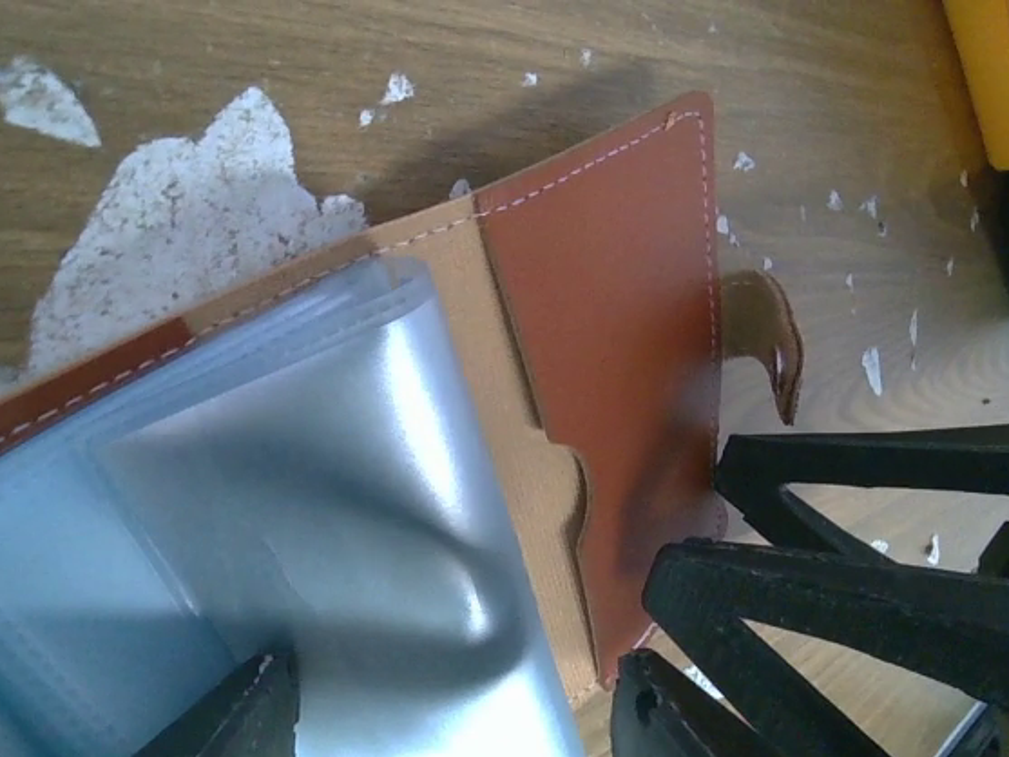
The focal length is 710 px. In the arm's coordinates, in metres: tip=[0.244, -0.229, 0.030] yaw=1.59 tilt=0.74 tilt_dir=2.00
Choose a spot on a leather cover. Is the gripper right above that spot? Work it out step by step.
Leather cover: at (596, 239)
Going straight down, the gripper lands at: (428, 682)
Error right in the image ≈ 0.042 m
Error up in the image ≈ 0.062 m
Image right, in the arm's axes = (cos(yaw), sin(yaw)) = (cos(1.59), sin(1.59)) = (-0.019, 1.000)
Image up, in the arm's axes = (-sin(yaw), cos(yaw)) = (-1.000, -0.019)
Move = error right * image right + error up * image up = 0.042 * (-0.019, 1.000) + 0.062 * (-1.000, -0.019) = (-0.063, 0.041) m
New position = tip + move = (0.244, -0.229) + (-0.063, 0.041) = (0.181, -0.188) m
Length of the move = sqrt((-0.063)^2 + 0.041^2) = 0.075 m
Lined up (within 0.02 m)? 0.075 >= 0.02, so no
